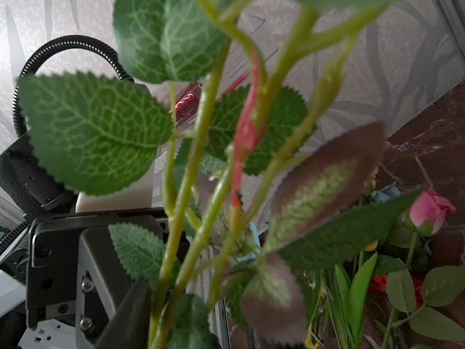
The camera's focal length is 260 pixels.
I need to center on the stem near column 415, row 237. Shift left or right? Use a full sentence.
In the photo, the stem near column 415, row 237 is found to the right of the gripper.

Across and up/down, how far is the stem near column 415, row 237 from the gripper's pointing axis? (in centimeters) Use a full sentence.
The in-plane displacement from the gripper axis to the stem near column 415, row 237 amounts to 29.2 cm to the right and 17.6 cm down.

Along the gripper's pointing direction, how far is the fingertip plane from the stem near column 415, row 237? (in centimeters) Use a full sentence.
The approach depth from the fingertips to the stem near column 415, row 237 is about 19.4 cm.

